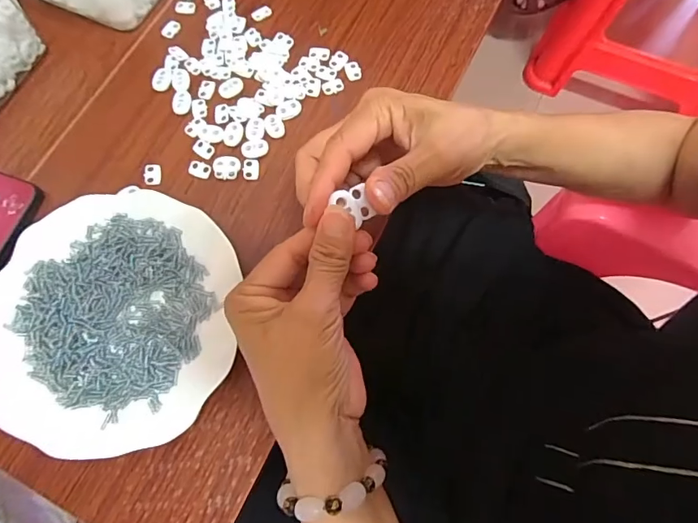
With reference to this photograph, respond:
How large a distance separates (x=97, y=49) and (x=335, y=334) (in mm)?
387

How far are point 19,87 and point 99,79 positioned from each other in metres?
0.071

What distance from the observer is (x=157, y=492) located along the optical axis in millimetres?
307

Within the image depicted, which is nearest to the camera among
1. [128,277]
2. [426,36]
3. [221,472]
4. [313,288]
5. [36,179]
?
[313,288]

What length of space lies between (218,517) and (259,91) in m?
0.335

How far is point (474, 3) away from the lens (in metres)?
0.444

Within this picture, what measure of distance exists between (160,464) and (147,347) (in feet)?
0.262

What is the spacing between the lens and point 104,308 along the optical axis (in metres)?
0.335

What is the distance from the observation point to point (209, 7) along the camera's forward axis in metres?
0.436

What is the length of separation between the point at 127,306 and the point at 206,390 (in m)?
0.092

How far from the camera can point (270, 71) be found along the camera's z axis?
1.334 ft

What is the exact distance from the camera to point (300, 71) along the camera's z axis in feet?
1.340

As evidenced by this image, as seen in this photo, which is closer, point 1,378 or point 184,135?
point 1,378

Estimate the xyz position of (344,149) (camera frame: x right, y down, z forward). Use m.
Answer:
(-0.002, -0.061, 0.246)

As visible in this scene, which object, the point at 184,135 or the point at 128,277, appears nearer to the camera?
the point at 128,277

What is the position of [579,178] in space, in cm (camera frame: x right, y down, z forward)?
(17.6, -6.4, 34.5)

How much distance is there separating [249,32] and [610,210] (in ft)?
1.193

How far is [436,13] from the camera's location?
0.436m

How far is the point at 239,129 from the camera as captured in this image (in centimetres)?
38.8

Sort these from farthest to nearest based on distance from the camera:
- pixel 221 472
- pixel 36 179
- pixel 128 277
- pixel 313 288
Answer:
pixel 36 179 → pixel 128 277 → pixel 221 472 → pixel 313 288

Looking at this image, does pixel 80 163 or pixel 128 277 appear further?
pixel 80 163

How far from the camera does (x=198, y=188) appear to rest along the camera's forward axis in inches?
14.81

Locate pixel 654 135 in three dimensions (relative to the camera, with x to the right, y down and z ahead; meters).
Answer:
(0.237, -0.098, 0.352)
